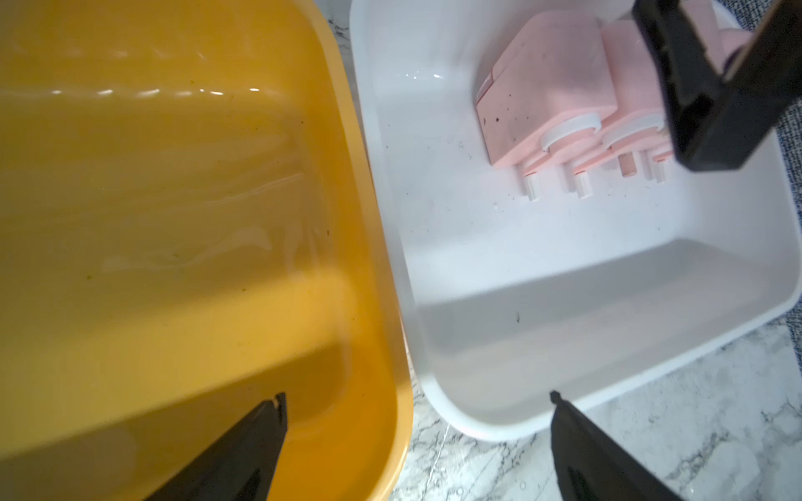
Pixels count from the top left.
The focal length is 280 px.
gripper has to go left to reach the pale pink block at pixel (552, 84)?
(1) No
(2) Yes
1
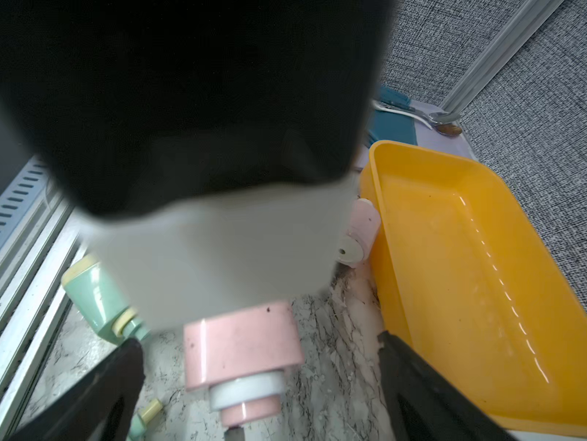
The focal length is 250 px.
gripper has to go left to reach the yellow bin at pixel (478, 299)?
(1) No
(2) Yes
1
